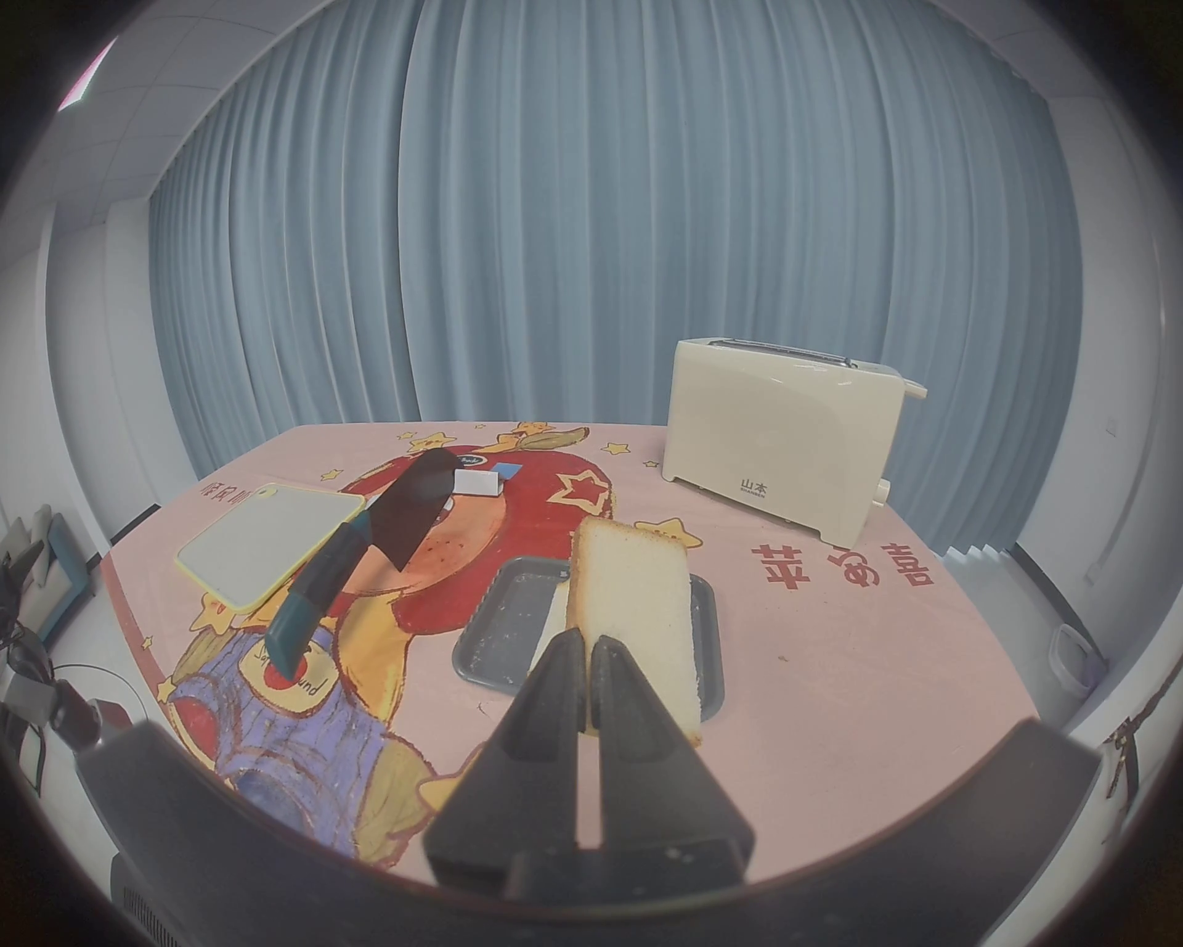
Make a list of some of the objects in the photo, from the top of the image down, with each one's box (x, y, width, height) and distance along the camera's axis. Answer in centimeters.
- cream toaster: [662, 338, 265, 211], 24.4 cm
- black kitchen knife: [265, 448, 196, 233], 24.7 cm
- white eraser: [453, 469, 49, 27], 34.8 cm
- gray tray: [452, 556, 273, 165], 18.2 cm

